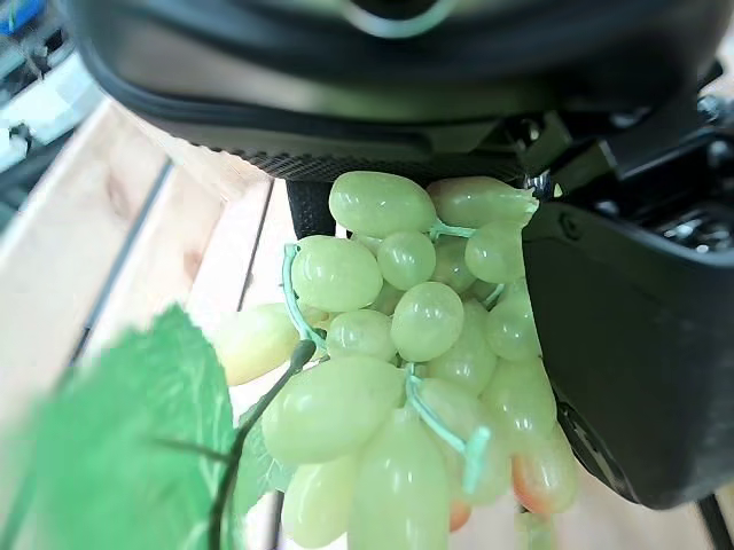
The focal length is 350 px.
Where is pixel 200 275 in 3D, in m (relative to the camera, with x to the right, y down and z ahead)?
(-0.172, -0.010, 0.320)

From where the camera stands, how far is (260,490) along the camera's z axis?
11.5cm

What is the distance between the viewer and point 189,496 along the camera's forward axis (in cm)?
9.3

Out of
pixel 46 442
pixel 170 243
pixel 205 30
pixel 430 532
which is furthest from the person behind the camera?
pixel 170 243

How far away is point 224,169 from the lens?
0.354 m

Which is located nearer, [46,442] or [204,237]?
[46,442]

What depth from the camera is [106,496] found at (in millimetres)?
88

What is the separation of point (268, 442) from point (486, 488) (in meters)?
0.050

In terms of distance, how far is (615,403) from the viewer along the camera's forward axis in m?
0.068

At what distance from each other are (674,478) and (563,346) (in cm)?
3.0

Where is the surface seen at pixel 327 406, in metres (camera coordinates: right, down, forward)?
(-0.012, 0.025, 0.073)

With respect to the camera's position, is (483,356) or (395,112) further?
(483,356)

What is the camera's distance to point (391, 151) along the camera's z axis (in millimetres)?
65

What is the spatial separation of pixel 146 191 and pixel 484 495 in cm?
35.6

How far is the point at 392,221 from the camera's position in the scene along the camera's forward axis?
8.9 cm

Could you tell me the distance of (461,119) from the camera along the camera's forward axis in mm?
55

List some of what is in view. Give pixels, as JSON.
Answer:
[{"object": "green grapes", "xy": [413, 366]}]

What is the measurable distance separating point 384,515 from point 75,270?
0.291 m
